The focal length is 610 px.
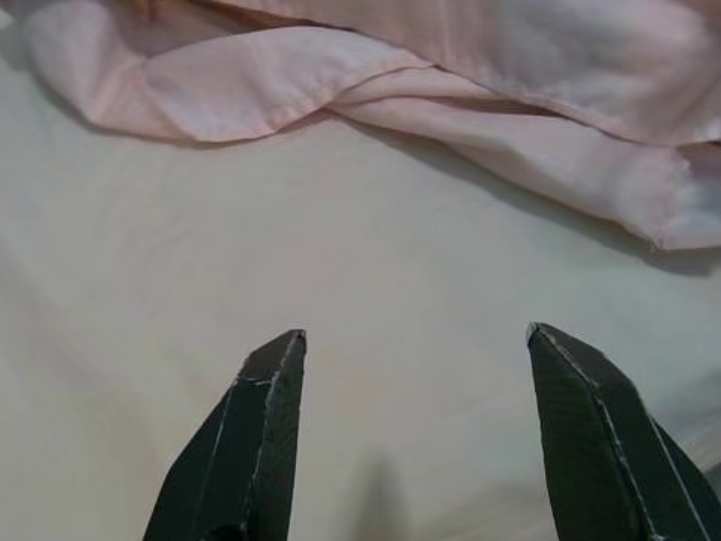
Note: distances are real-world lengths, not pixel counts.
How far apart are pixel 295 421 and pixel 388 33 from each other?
0.637ft

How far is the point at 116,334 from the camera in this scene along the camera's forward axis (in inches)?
7.93

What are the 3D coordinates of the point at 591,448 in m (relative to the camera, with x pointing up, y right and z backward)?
(-0.024, 0.031, -0.082)

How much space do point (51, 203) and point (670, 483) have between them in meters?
0.24

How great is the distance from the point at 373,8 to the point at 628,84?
103 millimetres

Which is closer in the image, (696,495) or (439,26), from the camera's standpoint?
(696,495)

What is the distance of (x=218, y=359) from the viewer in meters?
0.20

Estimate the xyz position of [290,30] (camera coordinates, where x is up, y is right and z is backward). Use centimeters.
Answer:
(10.3, -3.0, -26.1)

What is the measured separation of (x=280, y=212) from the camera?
23.4cm

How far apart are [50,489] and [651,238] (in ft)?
0.69

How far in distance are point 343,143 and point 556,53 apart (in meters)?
0.09

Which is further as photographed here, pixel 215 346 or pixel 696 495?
pixel 215 346

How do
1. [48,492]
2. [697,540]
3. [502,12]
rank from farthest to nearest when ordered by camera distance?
[502,12] → [48,492] → [697,540]

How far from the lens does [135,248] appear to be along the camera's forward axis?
0.22 metres

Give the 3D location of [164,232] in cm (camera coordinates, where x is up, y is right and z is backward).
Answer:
(1.4, -7.4, -22.8)

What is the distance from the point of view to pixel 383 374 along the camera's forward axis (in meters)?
0.20

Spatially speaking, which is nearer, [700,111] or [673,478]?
[673,478]

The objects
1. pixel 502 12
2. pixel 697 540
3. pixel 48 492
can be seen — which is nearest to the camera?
pixel 697 540

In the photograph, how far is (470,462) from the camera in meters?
0.19

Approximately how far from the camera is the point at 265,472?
0.255 feet

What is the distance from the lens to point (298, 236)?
22.7 centimetres

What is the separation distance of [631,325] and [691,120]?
74mm

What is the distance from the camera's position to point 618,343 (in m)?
0.20
